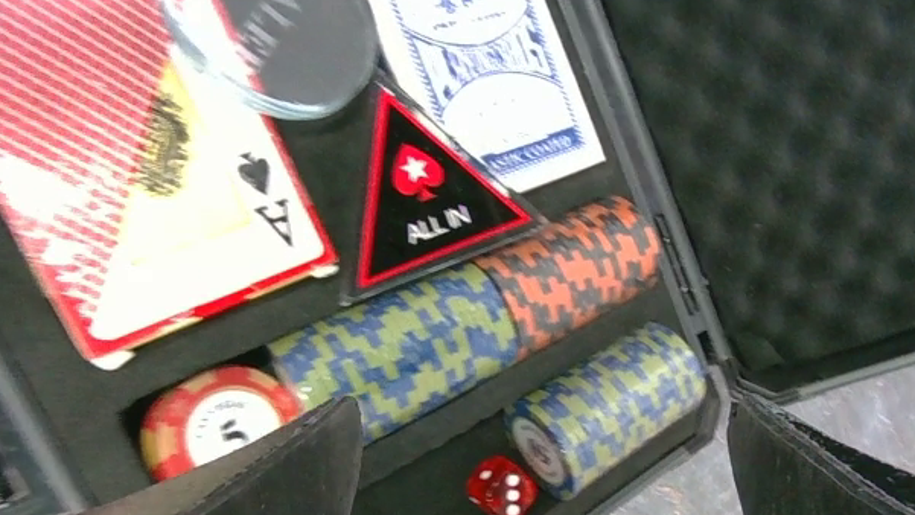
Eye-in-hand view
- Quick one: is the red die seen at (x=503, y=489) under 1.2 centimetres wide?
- No.
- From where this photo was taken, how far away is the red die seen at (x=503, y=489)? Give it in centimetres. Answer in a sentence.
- Along the camera's viewing axis, the red die seen at (x=503, y=489) is 22.8 centimetres out.
